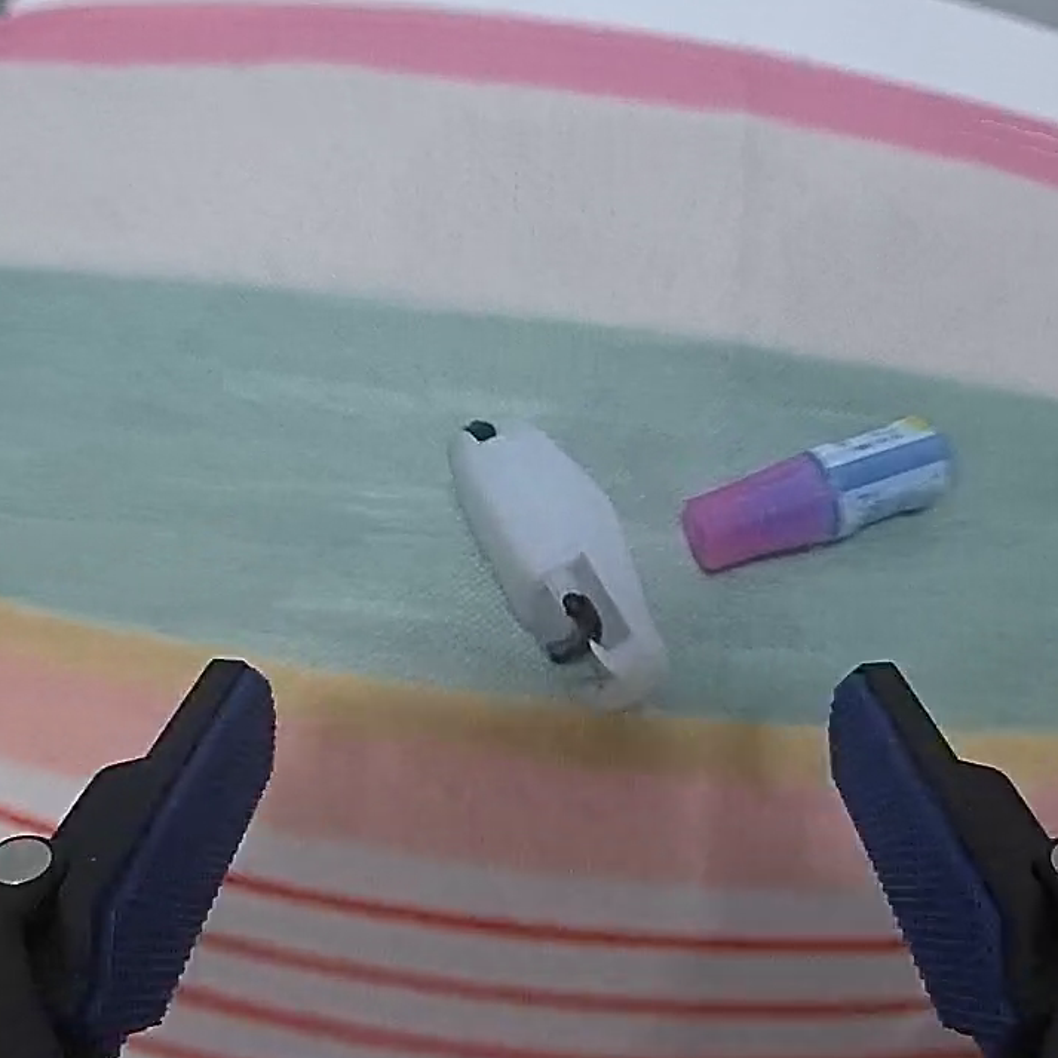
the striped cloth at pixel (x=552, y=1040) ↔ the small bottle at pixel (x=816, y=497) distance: 0.113 meters.
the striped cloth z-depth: 0.135 meters.
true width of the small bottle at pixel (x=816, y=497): 0.018 meters.
